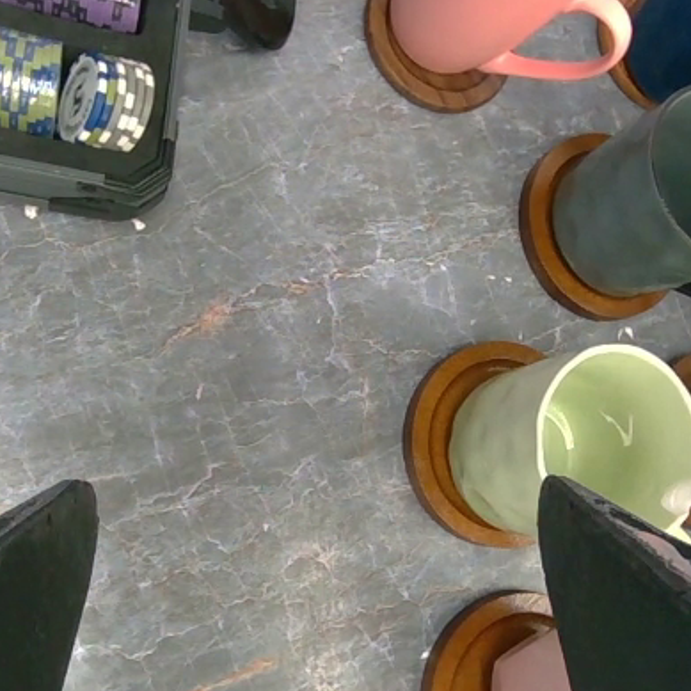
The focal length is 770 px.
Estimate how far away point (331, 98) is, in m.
0.407
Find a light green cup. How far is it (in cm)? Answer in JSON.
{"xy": [585, 416], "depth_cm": 38.7}
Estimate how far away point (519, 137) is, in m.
0.443
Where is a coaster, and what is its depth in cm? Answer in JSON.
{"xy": [491, 357], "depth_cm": 40.8}
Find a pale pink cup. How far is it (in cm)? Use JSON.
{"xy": [464, 15], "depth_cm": 36.5}
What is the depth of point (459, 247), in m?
0.423
